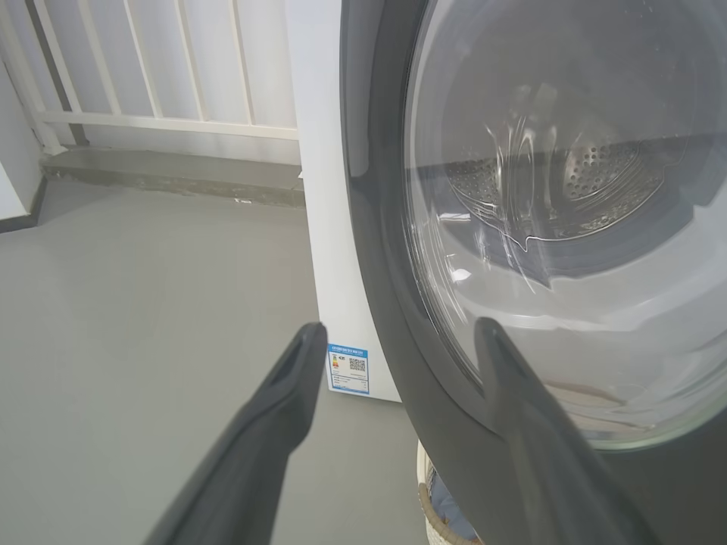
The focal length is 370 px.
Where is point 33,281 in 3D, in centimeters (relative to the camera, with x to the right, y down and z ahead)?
(-75.0, 1.9, 92.7)

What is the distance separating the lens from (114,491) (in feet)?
1.755

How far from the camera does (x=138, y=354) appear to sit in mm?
741

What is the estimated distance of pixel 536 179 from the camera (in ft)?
1.318

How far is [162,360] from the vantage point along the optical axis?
2.383 ft

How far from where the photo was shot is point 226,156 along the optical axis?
4.618 feet

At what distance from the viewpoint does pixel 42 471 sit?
0.559m

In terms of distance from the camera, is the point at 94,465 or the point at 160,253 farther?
the point at 160,253

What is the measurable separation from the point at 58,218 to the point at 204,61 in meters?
0.632

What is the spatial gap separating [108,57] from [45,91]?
27.9 centimetres

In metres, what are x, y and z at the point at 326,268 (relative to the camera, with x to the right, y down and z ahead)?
(-0.047, -0.005, 0.491)

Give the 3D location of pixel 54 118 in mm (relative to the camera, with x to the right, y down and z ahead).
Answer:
(-1050, -526, 1355)

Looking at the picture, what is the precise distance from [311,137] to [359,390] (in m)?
0.391

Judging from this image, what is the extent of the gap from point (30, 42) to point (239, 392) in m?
1.372

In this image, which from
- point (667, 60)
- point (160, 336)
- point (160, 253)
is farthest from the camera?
point (160, 253)

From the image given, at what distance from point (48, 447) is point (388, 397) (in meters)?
0.502

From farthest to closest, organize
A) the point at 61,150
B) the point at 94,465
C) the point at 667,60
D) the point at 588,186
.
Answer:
1. the point at 61,150
2. the point at 94,465
3. the point at 588,186
4. the point at 667,60

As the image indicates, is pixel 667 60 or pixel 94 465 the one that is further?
pixel 94 465

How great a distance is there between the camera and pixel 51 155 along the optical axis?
140.9cm

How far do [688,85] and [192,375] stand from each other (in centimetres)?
79.3

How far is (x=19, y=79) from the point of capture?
4.155 feet

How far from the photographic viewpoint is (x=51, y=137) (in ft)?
4.570
